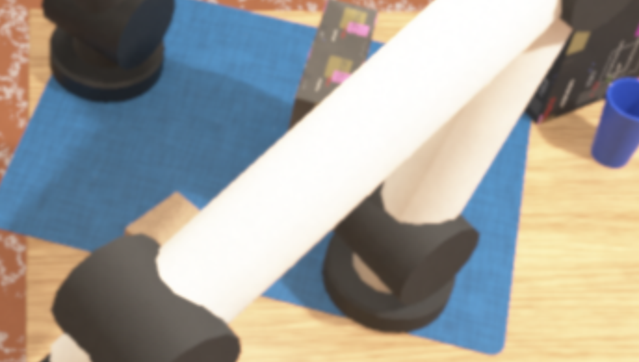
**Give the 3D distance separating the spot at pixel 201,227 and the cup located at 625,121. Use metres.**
0.68

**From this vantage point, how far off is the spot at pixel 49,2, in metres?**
1.53

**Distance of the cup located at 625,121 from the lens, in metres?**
1.57

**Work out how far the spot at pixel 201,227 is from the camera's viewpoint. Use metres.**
1.07

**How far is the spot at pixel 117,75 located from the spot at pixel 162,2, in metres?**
0.11

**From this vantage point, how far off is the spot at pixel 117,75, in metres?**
1.57

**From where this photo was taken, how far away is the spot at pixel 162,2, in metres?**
1.54

